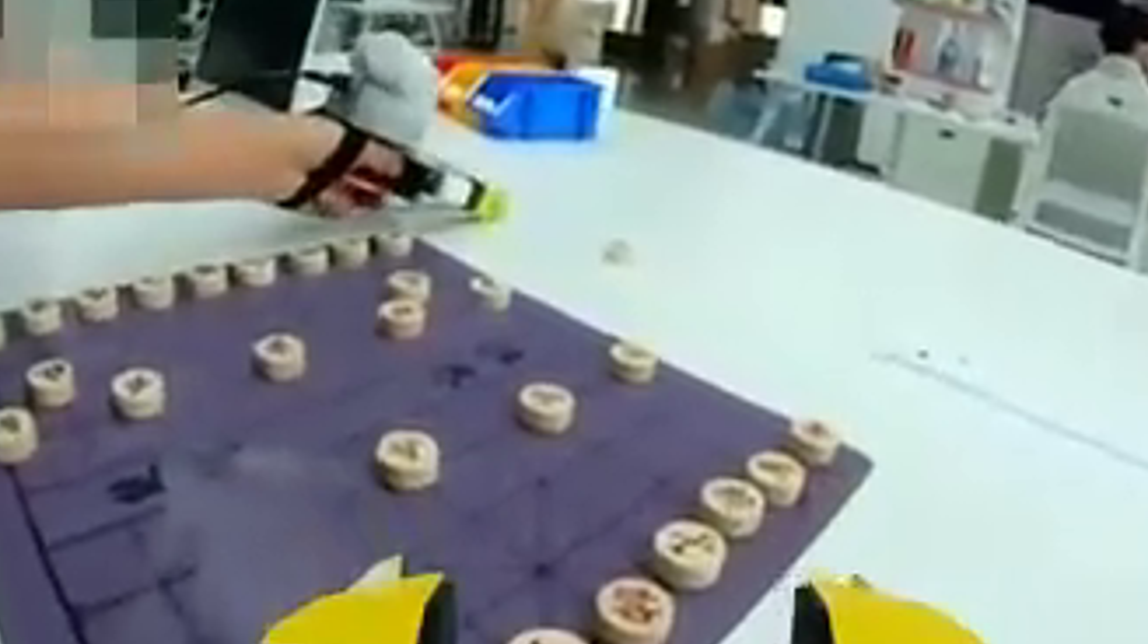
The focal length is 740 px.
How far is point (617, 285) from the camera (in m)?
0.543
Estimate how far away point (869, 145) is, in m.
4.506
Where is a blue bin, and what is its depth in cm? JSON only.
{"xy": [516, 106], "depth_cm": 97.3}
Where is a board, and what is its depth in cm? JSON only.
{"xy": [141, 551], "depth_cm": 21.2}
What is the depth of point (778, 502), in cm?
31.2
